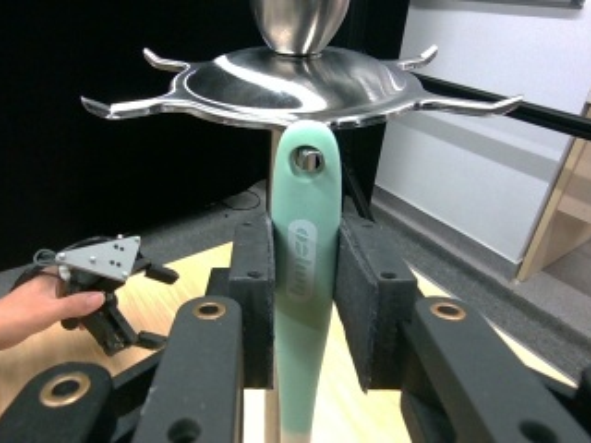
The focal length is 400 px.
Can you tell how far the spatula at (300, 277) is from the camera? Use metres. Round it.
0.1 m
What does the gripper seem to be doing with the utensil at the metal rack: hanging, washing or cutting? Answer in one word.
Hanging
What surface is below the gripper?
It is a light wooden tabletop.
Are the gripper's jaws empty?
No, they are holding something.
